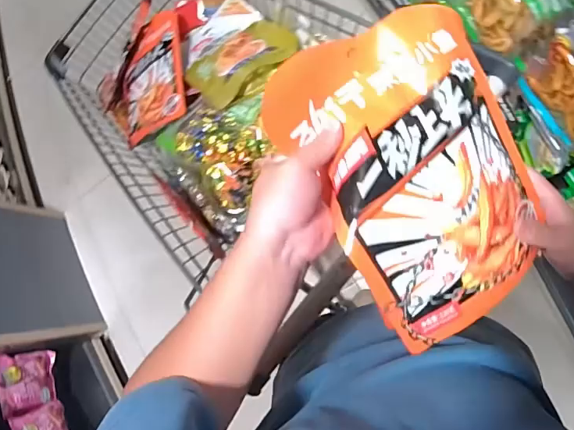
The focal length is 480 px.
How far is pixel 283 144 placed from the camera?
1.257ft

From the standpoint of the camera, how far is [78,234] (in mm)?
2001

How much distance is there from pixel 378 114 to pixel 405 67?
0.047 metres

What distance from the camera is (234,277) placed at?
35.8 centimetres

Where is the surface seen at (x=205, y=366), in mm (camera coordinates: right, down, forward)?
(-66, 116, 359)

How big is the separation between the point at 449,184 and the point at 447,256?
0.058m

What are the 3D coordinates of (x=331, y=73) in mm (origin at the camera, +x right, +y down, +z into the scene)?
(34, -116, 383)

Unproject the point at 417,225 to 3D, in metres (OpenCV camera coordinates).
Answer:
(0.101, 0.008, 0.363)

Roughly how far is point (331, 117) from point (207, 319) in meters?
0.188

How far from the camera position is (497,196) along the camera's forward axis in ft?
1.264

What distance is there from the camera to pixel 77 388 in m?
1.701

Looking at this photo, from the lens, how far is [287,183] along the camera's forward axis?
359 mm

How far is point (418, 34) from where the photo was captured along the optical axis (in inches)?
14.61

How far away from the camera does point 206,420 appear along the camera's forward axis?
1.098ft

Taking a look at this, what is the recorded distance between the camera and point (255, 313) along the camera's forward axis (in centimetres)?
35.8
